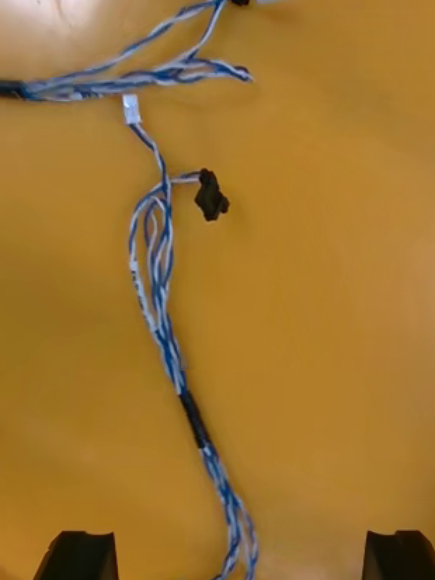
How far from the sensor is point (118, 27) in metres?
0.166

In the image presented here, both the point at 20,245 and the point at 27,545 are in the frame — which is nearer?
the point at 20,245

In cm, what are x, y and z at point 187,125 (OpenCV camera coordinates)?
(-0.9, -5.1, 17.0)

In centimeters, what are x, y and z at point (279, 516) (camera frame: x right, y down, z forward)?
(2.2, 7.9, 19.4)

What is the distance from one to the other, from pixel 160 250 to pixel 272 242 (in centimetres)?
3.6

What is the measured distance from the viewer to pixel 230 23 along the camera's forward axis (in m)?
0.164

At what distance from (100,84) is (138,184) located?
0.032 meters

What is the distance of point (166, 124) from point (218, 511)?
13.2 cm

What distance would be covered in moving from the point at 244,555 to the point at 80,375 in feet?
0.283

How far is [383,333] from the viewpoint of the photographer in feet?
0.590

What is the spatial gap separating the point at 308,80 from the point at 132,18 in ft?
0.183

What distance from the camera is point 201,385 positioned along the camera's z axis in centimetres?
18.6

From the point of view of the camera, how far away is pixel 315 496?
0.630 ft

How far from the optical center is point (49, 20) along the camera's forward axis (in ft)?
0.545

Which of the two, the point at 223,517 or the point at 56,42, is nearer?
the point at 56,42

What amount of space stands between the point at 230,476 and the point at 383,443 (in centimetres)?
5.4

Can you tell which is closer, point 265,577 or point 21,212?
point 21,212

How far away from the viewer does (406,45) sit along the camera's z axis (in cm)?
16.3

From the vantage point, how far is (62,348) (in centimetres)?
18.6

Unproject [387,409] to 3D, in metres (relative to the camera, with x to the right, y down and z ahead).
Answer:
(0.057, 0.040, 0.185)

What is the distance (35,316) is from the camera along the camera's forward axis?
18.4 cm
